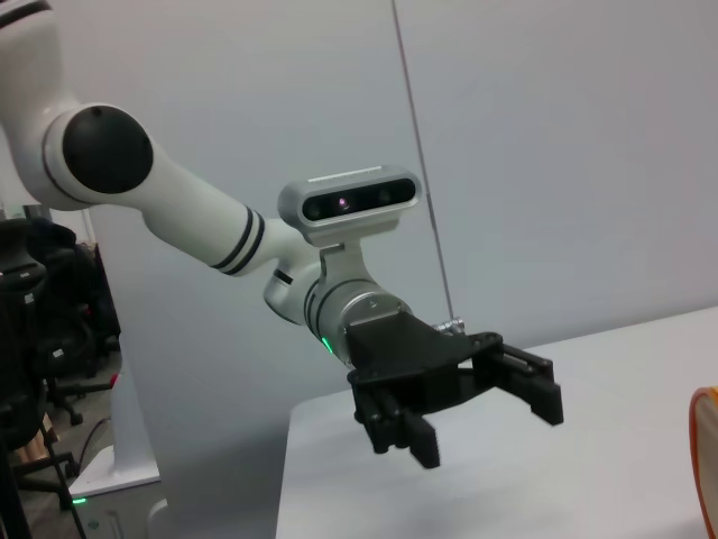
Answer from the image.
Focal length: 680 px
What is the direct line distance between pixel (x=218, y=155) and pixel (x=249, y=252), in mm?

That's roughly 330 mm.

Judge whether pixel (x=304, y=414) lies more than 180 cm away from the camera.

nope

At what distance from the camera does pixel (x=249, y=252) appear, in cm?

About 58.5 cm from the camera.

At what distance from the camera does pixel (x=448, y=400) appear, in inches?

About 17.6 in.

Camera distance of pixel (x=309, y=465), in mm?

Looks like 740 mm.

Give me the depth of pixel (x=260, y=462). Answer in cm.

It's about 94.9 cm away.

